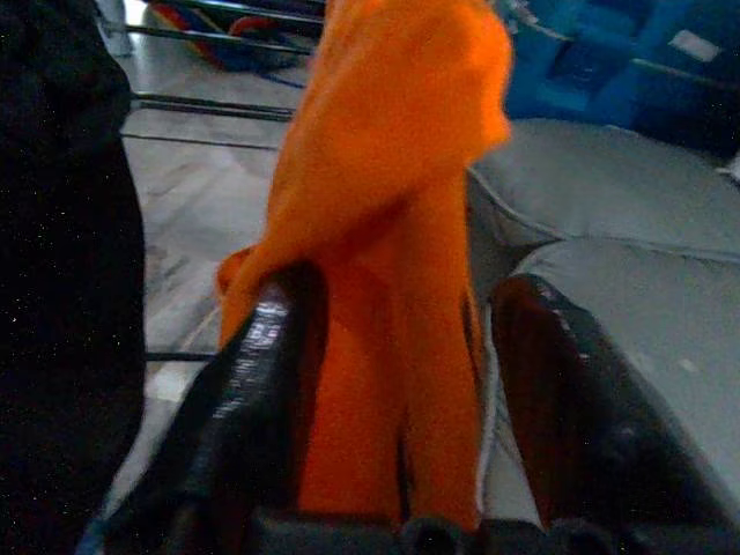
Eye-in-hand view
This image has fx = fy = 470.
Estimate depth: the surface at (493,26).
0.083 m

Estimate depth: the surface at (672,17).
0.427 m

Estimate depth: the surface at (367,41).
0.087 m

Estimate depth: the surface at (302,322).
0.076 m

Estimate depth: the surface at (305,271).
0.088 m

